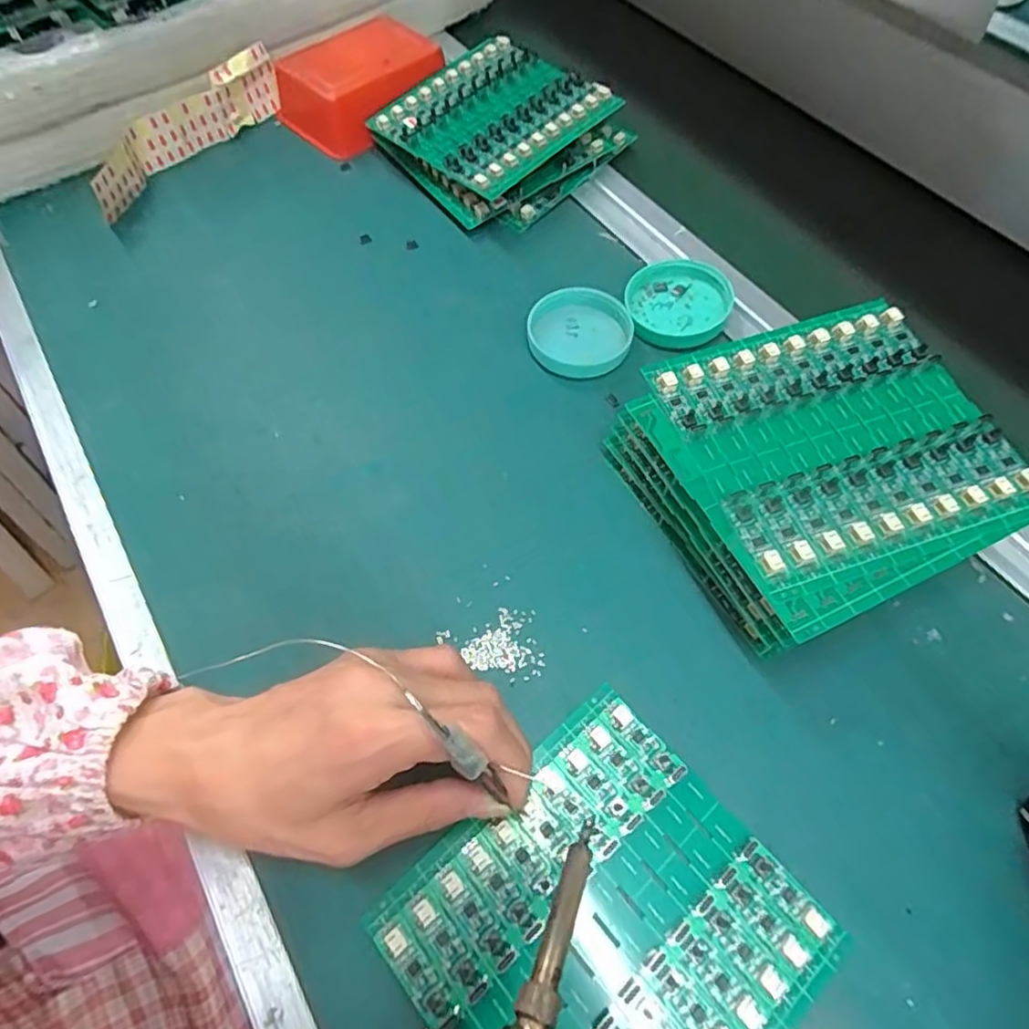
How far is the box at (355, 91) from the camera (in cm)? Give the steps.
Edges: (398, 21), (297, 135)
Physical size ≈ 12.3 cm
Apparent size = sqrt((398 - 297)^2 + (135 - 21)^2) = 152 px
Focal length ≈ 620 px
Depth = focal length * physical size / apparent size = 620 * 12.3 / 152 = 50.2 cm
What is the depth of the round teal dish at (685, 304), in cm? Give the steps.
Edges: (624, 304), (734, 304)
Physical size ≈ 7.1 cm
Apparent size = 734 - 624 = 110 px
Depth = focal length * physical size / apparent size = 620 * 7.1 / 110 = 40.0 cm
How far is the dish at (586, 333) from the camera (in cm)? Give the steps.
Edges: (526, 333), (634, 333)
Physical size ≈ 6.7 cm
Apparent size = 634 - 526 = 108 px
Depth = focal length * physical size / apparent size = 620 * 6.7 / 108 = 38.5 cm
